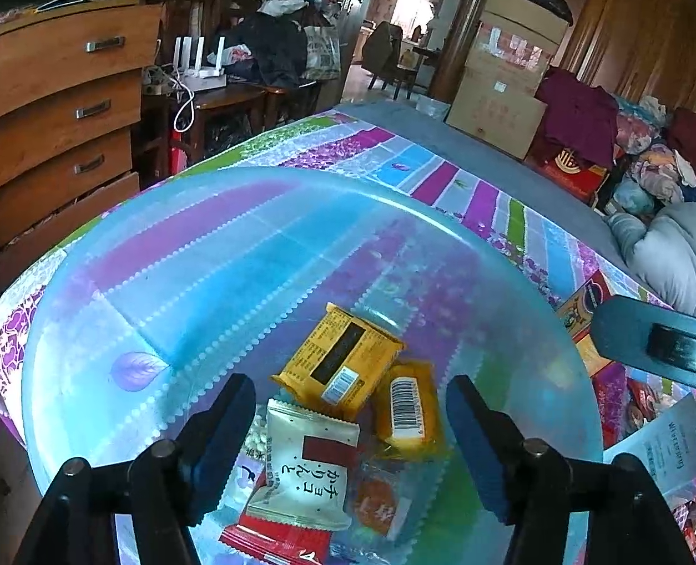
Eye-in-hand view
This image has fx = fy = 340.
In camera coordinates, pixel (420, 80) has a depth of 365.2 cm.
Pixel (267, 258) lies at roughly 37.7 cm from the camera.
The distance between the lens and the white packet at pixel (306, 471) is 16.8 cm.
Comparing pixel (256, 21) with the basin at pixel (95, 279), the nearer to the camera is the basin at pixel (95, 279).
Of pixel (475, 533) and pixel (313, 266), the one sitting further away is pixel (313, 266).
